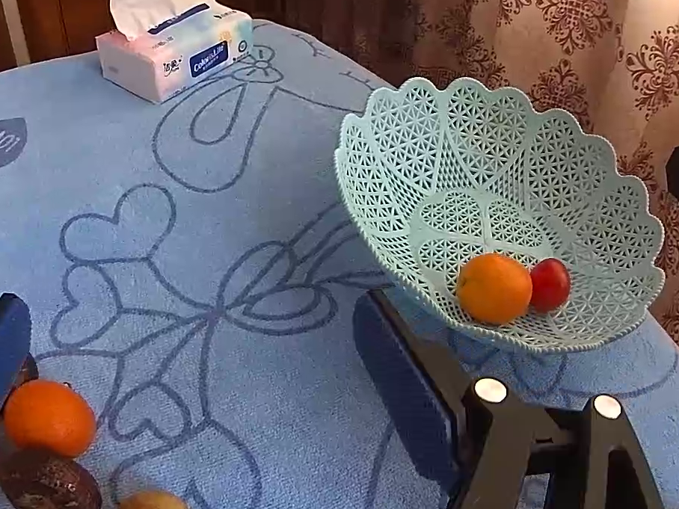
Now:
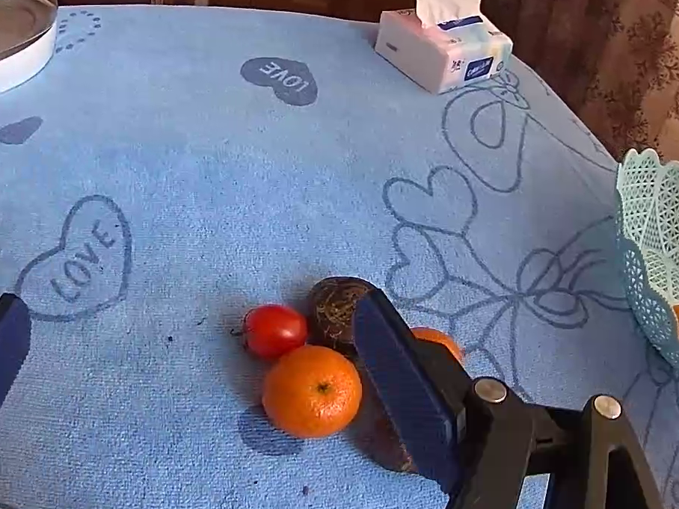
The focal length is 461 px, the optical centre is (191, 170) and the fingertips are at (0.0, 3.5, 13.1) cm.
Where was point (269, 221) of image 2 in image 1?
out of view
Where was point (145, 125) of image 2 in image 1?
out of view
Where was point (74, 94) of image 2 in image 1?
out of view
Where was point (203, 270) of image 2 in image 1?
out of view
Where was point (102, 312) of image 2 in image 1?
out of view
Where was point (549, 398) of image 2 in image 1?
[262, 425]
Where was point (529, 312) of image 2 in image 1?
[232, 327]
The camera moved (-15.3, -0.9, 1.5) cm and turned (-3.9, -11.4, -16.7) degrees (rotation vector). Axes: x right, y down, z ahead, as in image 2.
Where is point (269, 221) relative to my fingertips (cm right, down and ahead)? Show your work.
Same point in image 1: out of view, so can't triangulate
Depth by eye ~ 25.9 cm
Right of the camera = (x - centre x) * depth / focal length = (269 - 191) * 25.9 / 461 = 4.4 cm
Down from the camera = (y - centre y) * depth / focal length = (221 - 170) * 25.9 / 461 = 2.9 cm
Offset = (right, down, depth) - fingertips = (4.4, 2.9, 25.9) - (0.0, 3.5, 13.1) = (4.4, -0.6, 12.8) cm
Between the fingers? no
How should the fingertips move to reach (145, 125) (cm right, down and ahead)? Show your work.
Same point in image 1: out of view, so can't triangulate
Depth by eye ~ 32.2 cm
Right of the camera = (x - centre x) * depth / focal length = (145 - 191) * 32.2 / 461 = -3.2 cm
Down from the camera = (y - centre y) * depth / focal length = (125 - 170) * 32.2 / 461 = -3.1 cm
Offset = (right, down, depth) - fingertips = (-3.2, -3.1, 32.2) - (0.0, 3.5, 13.1) = (-3.2, -6.6, 19.1) cm
Between the fingers? no
